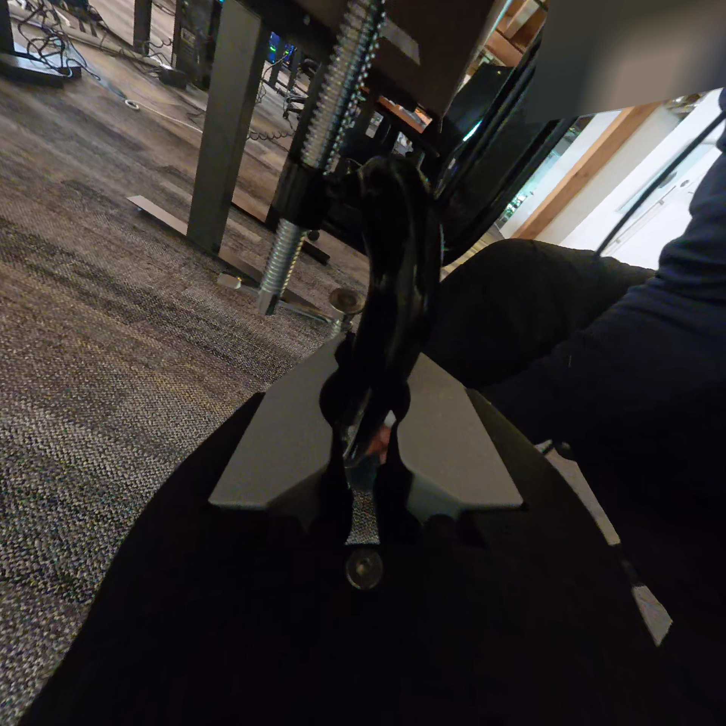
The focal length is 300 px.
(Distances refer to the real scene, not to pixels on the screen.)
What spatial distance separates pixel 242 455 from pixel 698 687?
1.402ft

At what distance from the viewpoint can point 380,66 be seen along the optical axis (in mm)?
531

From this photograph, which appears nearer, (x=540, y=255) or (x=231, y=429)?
(x=231, y=429)

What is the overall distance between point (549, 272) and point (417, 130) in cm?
154.8

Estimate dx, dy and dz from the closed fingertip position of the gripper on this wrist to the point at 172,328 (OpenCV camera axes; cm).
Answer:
(-49.0, -7.3, 63.0)

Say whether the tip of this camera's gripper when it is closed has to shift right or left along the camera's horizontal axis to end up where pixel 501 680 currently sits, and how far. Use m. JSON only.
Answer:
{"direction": "right", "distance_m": 0.018}

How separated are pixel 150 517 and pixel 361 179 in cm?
10.4

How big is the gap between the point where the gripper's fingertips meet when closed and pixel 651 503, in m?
0.364

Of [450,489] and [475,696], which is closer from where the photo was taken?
[475,696]

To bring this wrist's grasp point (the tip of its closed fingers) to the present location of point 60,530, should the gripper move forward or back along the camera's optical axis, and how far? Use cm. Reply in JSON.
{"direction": "forward", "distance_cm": 29.9}

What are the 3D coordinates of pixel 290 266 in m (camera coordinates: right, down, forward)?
(-0.034, -0.046, 0.145)

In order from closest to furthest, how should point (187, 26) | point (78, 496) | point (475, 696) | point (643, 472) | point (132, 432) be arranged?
point (475, 696) → point (643, 472) → point (78, 496) → point (132, 432) → point (187, 26)

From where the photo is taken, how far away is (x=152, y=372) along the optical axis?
680 millimetres

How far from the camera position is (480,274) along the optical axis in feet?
1.550

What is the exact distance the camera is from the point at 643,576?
334mm

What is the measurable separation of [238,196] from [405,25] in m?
1.427

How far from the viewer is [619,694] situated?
3.8 cm

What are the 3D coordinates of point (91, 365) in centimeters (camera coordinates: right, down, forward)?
(-55.8, 0.4, 62.6)

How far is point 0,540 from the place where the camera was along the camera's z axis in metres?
0.417

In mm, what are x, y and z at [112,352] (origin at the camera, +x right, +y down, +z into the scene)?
(-546, -22, 664)

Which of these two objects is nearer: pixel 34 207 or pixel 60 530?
pixel 60 530

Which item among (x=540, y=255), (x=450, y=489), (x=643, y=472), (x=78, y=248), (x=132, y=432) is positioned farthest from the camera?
(x=78, y=248)

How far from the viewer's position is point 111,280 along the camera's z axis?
0.785 m

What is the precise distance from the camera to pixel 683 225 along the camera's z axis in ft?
9.699

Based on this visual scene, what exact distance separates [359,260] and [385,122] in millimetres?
902

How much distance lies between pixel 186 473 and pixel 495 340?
447 mm

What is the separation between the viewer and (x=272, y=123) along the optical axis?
265.2cm
